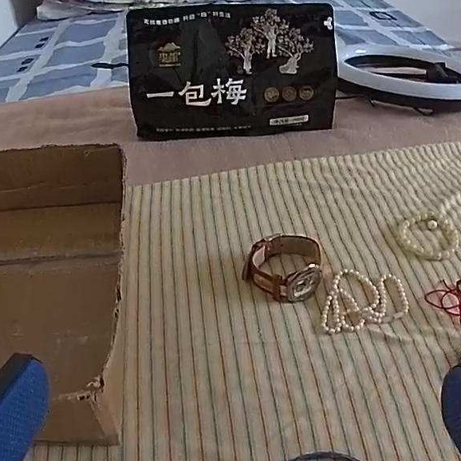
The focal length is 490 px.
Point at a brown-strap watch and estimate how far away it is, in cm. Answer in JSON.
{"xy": [293, 287], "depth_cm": 35.3}
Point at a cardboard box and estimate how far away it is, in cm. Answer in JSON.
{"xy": [9, 262], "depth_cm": 38.3}
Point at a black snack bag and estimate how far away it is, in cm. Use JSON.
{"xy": [253, 68], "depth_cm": 53.9}
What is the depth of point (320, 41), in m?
0.534
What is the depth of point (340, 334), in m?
0.333
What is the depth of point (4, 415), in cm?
8.5
